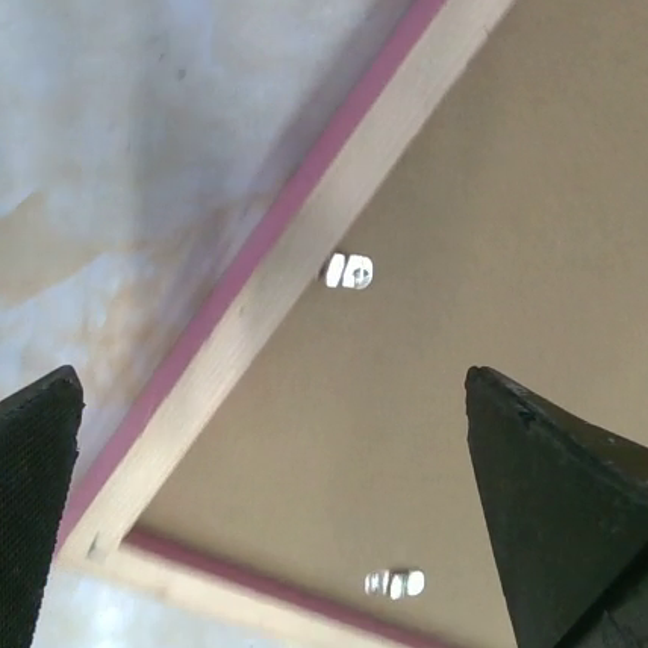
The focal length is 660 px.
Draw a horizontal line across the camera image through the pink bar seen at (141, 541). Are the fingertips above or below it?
above
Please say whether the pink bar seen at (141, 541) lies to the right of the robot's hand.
no
